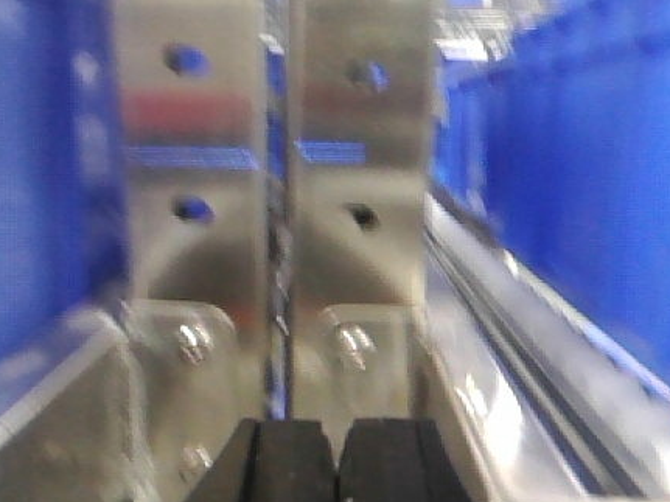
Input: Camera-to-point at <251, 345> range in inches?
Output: 11.0
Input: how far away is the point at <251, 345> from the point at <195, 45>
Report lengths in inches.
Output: 4.2
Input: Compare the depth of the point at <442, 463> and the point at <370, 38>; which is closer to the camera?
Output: point at <442, 463>
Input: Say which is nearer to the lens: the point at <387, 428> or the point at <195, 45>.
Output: point at <387, 428>
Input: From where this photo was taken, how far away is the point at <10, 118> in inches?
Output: 9.8
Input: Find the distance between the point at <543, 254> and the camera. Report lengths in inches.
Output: 18.8
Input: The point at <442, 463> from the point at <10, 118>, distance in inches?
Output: 8.1
